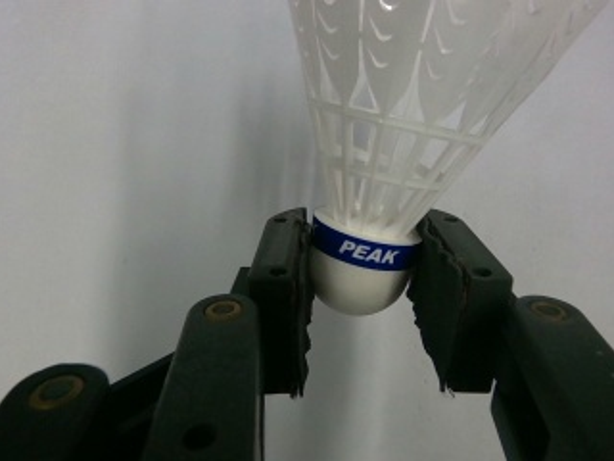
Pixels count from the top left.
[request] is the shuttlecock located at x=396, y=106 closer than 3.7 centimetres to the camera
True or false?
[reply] False
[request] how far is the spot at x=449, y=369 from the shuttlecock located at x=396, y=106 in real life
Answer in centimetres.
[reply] 4.5 centimetres
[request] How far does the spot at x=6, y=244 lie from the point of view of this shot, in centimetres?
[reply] 17.1 centimetres
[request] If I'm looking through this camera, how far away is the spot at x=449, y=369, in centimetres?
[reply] 7.2 centimetres
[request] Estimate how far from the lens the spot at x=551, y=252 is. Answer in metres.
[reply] 0.147 metres
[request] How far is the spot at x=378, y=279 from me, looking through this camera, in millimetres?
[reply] 82 millimetres
